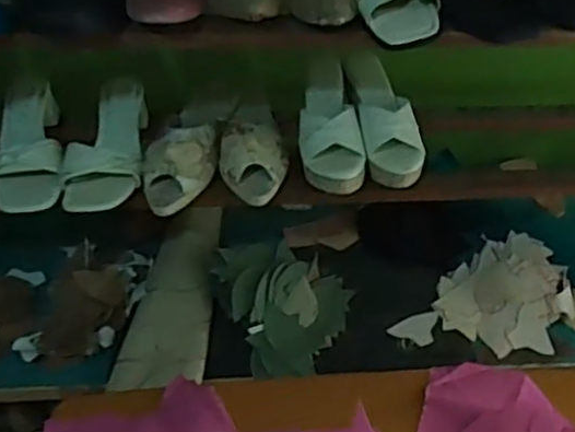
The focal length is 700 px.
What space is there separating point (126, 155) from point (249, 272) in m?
0.237

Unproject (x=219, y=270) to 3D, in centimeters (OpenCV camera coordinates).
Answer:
(-9.5, 8.3, 105.5)

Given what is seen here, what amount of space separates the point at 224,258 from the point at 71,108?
301 millimetres

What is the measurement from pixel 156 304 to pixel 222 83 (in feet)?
1.392

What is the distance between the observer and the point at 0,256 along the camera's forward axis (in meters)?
1.198

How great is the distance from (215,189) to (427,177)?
0.285 metres

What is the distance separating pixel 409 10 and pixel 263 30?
6.37 inches

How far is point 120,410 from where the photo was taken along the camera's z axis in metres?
0.908

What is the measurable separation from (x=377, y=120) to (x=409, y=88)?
1.223 feet

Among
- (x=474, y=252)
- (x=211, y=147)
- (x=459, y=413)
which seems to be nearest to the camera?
(x=459, y=413)

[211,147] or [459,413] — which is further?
[211,147]

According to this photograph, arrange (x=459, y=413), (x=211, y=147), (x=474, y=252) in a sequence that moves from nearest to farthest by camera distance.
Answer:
(x=459, y=413) < (x=211, y=147) < (x=474, y=252)

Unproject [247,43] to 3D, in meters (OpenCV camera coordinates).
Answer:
(-0.039, -0.189, 0.816)

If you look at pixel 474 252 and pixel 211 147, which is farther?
pixel 474 252

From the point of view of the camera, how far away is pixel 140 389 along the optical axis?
964 millimetres

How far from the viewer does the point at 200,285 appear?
108.2 cm

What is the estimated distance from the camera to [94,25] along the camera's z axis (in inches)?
29.88

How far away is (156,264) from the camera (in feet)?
3.633

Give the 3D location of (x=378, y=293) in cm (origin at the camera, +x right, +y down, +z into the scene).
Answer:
(14.7, 12.4, 109.7)

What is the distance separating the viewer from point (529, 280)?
1041 mm

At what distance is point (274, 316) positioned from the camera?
1.042 metres

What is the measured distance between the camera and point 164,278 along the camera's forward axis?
108.2 centimetres
